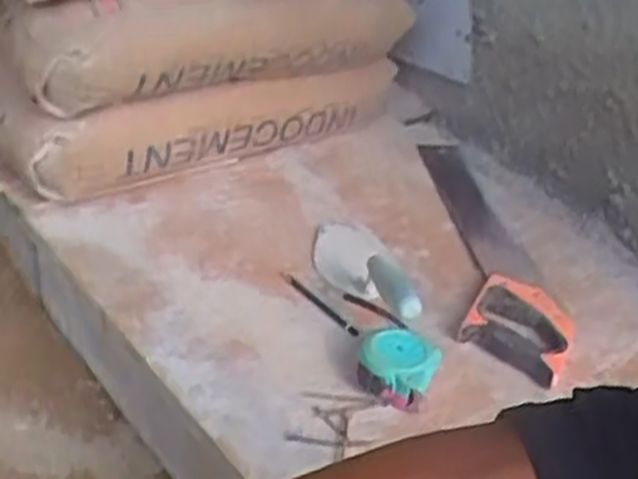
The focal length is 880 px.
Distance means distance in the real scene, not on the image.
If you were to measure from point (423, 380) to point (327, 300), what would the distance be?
0.17 meters

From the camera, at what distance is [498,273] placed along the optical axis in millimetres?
1018

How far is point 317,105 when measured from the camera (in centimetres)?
127.3

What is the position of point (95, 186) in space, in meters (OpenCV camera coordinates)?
(-0.260, -0.062, 1.031)

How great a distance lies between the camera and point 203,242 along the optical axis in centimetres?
105.7

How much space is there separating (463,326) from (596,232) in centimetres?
37.8

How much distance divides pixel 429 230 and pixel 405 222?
3.9cm

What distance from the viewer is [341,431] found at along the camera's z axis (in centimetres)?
80.5

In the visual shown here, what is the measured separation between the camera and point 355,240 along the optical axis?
107.8 cm

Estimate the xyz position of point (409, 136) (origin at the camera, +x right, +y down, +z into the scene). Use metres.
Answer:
(0.149, -0.171, 1.457)

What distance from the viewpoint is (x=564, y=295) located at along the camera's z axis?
100.6 cm

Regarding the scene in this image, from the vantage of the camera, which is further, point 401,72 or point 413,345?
point 401,72

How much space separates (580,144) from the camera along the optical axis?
4.149 ft

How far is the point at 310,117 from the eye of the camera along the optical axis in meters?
1.27

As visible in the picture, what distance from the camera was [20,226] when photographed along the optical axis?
42.65 inches

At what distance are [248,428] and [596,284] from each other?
19.42 inches

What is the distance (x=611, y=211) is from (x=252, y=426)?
2.208 feet

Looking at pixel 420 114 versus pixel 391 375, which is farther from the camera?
pixel 420 114

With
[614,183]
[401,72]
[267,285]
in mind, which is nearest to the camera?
[267,285]

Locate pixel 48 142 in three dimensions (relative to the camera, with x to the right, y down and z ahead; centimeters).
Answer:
(-30.5, -10.9, 99.8)

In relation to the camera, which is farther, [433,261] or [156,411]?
[433,261]

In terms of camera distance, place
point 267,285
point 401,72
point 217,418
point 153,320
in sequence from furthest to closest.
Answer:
1. point 401,72
2. point 267,285
3. point 153,320
4. point 217,418

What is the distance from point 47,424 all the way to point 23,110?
344mm
